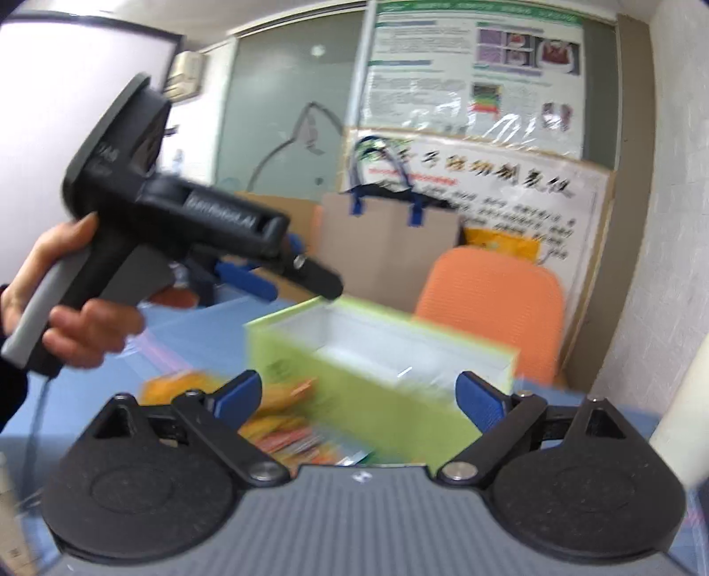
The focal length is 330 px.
| distance from the surface at (317, 21) to the surface at (125, 297) (mm) | 1589 |
| camera range to the surface at (317, 21) (mm) | 1113 |
| measured distance the surface at (207, 336) to the surface at (479, 171) (mm) | 938 |
| the surface at (479, 171) depth from viewpoint (mm) | 992 |
| nearer of the surface at (125, 297) and the surface at (528, 288) | surface at (125, 297) |
